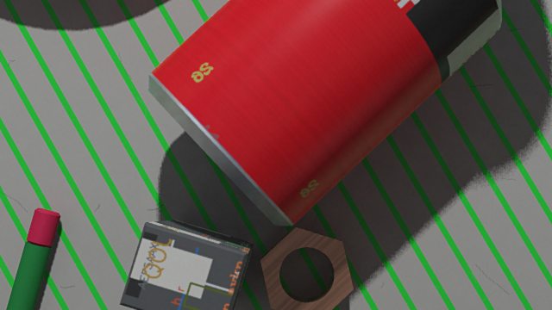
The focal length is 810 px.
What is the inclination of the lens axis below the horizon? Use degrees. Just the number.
86

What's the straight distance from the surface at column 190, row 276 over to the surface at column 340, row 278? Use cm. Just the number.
8.0

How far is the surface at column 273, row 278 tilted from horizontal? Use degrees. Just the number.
0

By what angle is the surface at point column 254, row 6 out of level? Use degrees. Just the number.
42

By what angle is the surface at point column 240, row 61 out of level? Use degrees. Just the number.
20

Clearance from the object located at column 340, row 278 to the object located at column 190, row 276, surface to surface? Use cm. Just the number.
0.4

